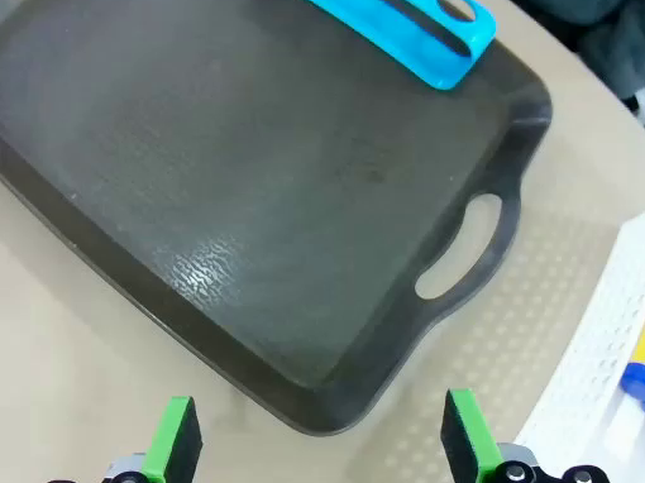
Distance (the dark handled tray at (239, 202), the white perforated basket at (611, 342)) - 242 millimeters
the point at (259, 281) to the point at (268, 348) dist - 38 millimeters
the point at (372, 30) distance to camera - 291 millimeters
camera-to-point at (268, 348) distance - 250 millimeters
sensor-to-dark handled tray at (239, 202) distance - 264 millimeters
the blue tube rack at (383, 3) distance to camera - 266 millimeters
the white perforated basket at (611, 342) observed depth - 239 millimeters
